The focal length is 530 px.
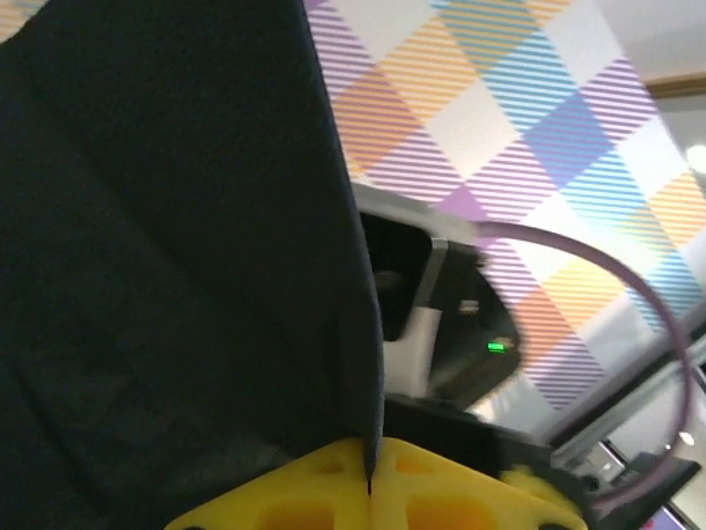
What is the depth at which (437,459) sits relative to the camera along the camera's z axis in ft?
0.26

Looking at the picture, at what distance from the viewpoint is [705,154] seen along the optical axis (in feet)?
7.34

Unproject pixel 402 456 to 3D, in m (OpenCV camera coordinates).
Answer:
(0.008, 0.030, 0.082)

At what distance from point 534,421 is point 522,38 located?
509 mm

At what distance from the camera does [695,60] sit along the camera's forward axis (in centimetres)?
198.5

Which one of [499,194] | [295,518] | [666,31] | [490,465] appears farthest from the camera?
[666,31]

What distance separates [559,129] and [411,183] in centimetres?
19.2

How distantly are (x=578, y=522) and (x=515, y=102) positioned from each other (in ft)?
2.07

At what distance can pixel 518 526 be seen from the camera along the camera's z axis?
0.202ft

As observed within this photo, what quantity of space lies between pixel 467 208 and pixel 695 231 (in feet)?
1.05

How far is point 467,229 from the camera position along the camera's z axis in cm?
16.1

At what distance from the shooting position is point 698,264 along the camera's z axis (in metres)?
0.71

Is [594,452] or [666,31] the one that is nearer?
[594,452]

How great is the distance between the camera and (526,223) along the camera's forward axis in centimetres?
66.9

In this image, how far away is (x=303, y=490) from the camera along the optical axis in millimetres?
71

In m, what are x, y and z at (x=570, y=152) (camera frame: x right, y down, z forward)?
(0.269, -0.139, 0.649)

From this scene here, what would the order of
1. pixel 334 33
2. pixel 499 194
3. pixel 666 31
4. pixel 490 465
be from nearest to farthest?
pixel 490 465 → pixel 334 33 → pixel 499 194 → pixel 666 31

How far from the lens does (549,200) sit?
664 mm

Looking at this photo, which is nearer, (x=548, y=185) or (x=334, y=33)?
(x=334, y=33)

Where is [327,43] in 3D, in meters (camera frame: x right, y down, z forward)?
(-0.028, -0.247, 0.593)

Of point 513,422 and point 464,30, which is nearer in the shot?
point 464,30

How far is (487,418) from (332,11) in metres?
0.56

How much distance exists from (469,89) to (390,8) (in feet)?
0.42
